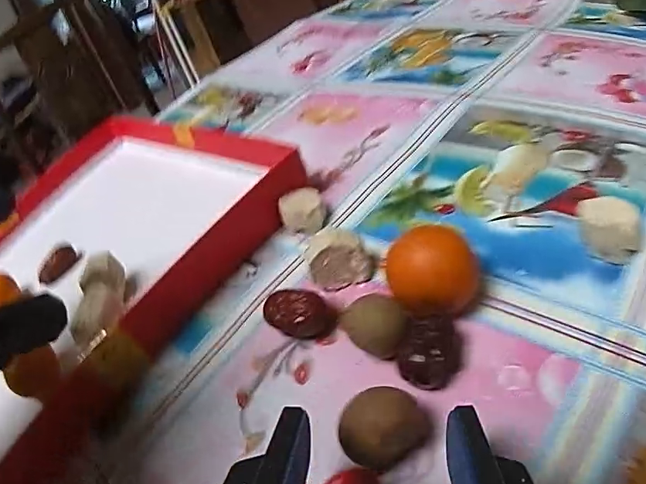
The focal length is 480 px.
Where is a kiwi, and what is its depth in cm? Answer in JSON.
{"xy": [384, 428], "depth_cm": 13.5}
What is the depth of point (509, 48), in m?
0.333
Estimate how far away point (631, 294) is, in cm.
16.1
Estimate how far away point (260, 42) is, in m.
1.601
